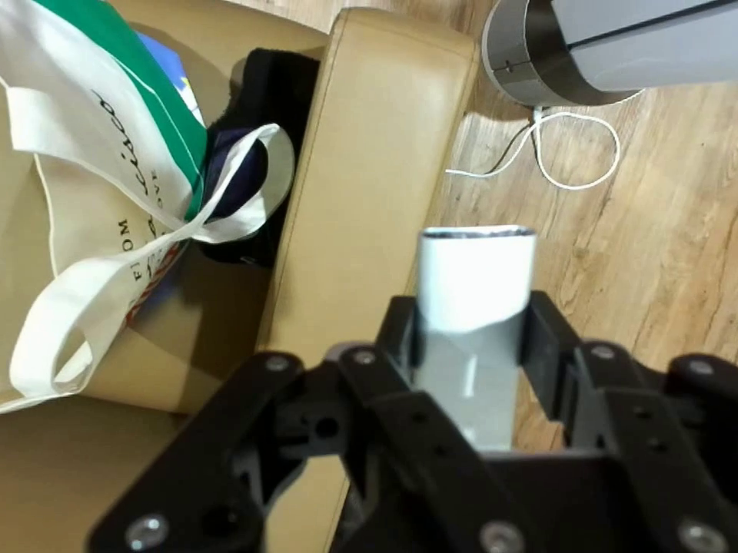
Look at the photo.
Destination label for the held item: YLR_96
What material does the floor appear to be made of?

Wood or wood-look laminate

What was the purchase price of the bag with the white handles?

The photo cannot tell.

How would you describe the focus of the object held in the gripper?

The held object appears somewhat blurred and lacks fine detail.

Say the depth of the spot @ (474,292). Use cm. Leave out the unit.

15.6

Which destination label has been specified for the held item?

YLR_96

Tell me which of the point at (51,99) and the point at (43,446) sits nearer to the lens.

point at (51,99)

